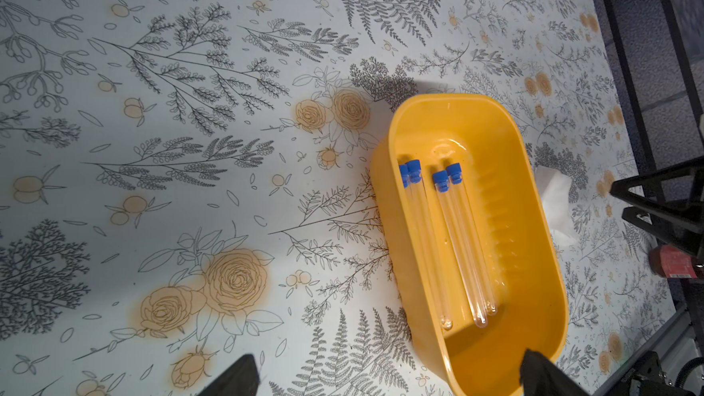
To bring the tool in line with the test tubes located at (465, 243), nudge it right.
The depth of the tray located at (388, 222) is 23.1 centimetres.
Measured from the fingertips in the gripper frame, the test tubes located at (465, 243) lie 8.4 centimetres to the right, 7.2 centimetres down and 18.3 centimetres forward.
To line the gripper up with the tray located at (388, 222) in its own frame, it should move 0.1 centimetres to the right and 2.4 centimetres down.
